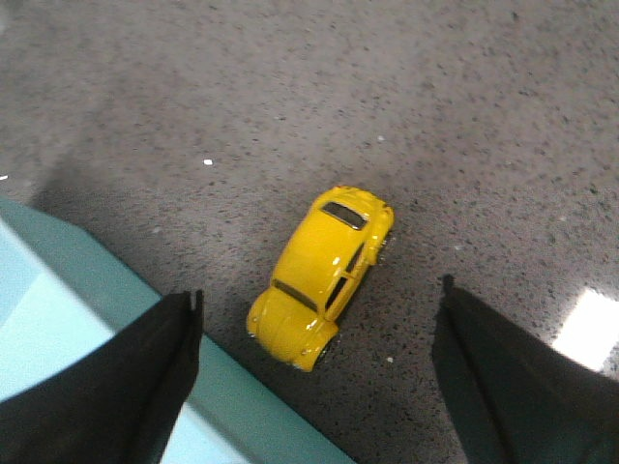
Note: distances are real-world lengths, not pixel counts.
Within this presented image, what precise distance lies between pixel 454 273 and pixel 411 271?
0.075 feet

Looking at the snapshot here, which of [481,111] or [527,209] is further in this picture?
[481,111]

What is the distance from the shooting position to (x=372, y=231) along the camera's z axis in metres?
0.254

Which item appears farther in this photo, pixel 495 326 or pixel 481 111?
pixel 481 111

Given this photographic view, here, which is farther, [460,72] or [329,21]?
[329,21]

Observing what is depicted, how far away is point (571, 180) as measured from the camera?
255mm

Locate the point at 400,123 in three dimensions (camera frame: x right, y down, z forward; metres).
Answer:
(0.056, -0.054, 0.291)

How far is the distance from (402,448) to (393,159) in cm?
15.9

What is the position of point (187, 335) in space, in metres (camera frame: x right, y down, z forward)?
(-0.027, 0.027, 0.104)

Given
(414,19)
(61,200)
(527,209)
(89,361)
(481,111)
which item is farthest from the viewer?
(61,200)

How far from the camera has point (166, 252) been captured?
0.318 metres

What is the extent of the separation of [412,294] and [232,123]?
0.166 m

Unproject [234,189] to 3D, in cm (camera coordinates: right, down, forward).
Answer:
(-5.0, -1.4, 31.5)

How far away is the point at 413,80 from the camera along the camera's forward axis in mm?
296

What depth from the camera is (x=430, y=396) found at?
25.0cm

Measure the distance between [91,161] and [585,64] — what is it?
1.092ft

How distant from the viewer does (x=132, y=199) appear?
33.7 cm

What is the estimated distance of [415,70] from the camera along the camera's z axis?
0.297 metres

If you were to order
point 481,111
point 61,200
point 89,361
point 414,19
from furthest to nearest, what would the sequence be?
point 61,200 → point 414,19 → point 481,111 → point 89,361

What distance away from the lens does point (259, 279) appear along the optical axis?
29.5 centimetres

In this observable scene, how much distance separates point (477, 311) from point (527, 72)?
22.5 centimetres

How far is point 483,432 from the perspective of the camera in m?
0.090

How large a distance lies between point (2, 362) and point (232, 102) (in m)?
0.241
